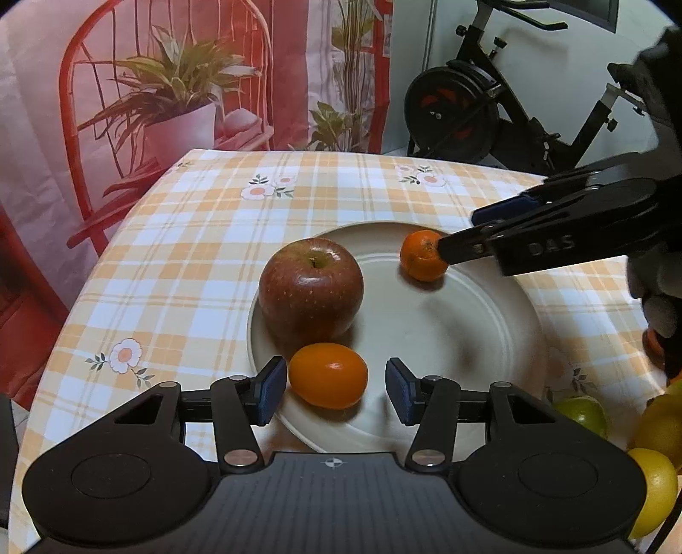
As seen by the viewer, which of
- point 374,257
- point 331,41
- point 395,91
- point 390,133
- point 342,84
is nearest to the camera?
point 374,257

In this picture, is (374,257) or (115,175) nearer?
(374,257)

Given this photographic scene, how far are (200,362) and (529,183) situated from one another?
1.591 feet

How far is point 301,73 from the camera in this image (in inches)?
23.19

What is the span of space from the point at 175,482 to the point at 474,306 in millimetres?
228

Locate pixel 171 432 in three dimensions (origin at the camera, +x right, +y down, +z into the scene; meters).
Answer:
(-0.041, 0.036, 0.067)

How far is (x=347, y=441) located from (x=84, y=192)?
1.567 ft

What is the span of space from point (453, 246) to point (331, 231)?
101mm

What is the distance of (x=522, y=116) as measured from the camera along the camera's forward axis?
3.082 feet

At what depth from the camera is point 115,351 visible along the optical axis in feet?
0.645

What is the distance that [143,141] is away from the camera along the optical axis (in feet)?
1.288

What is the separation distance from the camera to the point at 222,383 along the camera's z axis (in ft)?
0.321

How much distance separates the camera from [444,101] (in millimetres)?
1149

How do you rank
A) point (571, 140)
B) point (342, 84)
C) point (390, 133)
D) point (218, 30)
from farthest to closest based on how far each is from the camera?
1. point (390, 133)
2. point (571, 140)
3. point (342, 84)
4. point (218, 30)

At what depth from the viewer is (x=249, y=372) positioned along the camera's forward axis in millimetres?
194

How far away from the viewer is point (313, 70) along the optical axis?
1.998 feet

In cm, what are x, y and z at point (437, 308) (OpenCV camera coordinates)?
(7.7, 1.4, 22.8)

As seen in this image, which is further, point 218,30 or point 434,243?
point 218,30

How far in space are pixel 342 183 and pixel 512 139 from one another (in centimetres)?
109.7

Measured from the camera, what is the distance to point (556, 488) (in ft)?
0.135

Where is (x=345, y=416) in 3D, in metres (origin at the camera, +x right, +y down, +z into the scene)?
(0.006, 0.073, 0.172)

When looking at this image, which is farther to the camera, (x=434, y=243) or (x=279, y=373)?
(x=434, y=243)

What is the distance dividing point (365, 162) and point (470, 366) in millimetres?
308
